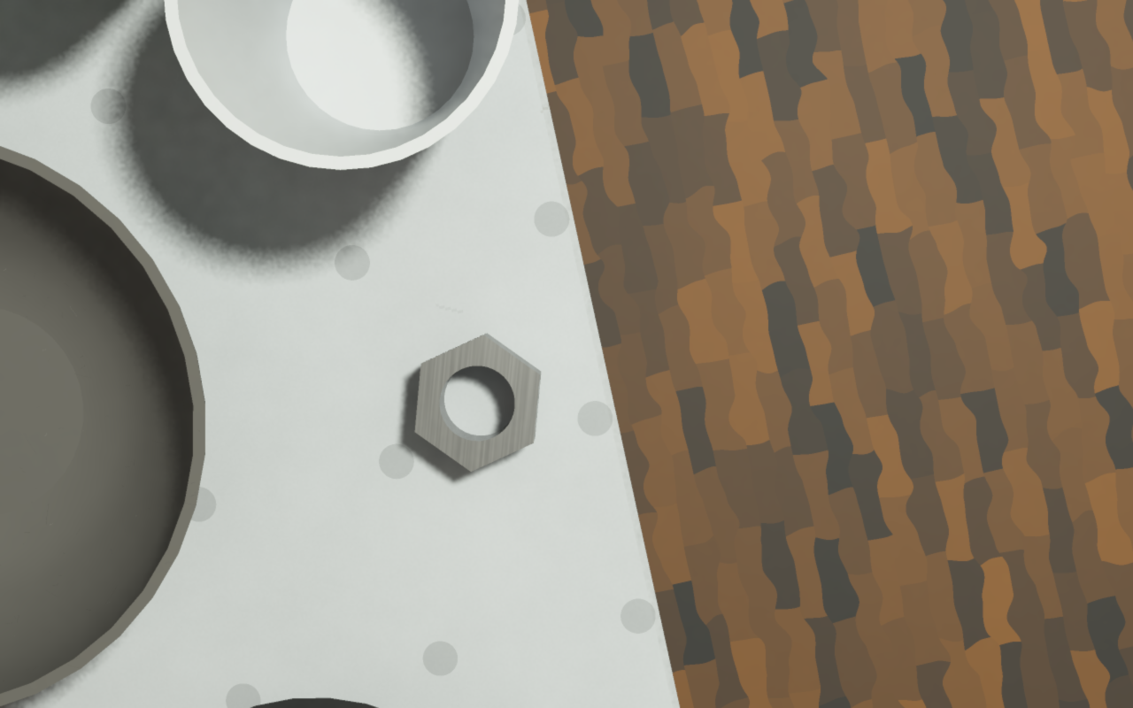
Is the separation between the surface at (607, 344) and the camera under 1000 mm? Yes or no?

no

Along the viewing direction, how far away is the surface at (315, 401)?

513 mm

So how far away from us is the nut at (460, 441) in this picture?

496 mm

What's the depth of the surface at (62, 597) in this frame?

495 mm

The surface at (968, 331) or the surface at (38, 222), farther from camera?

the surface at (968, 331)

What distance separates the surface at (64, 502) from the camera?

510 mm

